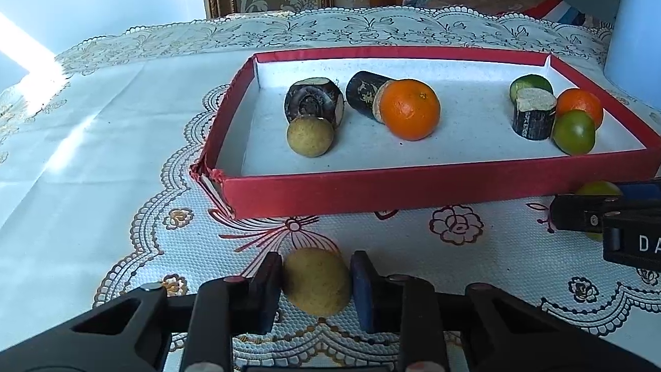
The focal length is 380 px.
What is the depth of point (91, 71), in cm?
44.2
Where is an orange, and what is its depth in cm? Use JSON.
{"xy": [409, 109], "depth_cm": 24.2}
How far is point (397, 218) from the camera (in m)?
0.201
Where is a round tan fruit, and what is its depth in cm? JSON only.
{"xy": [316, 282], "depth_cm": 13.6}
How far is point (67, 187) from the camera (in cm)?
23.4
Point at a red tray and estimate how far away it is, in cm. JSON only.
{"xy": [420, 183], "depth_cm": 18.7}
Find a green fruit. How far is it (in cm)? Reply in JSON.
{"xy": [572, 132], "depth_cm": 22.3}
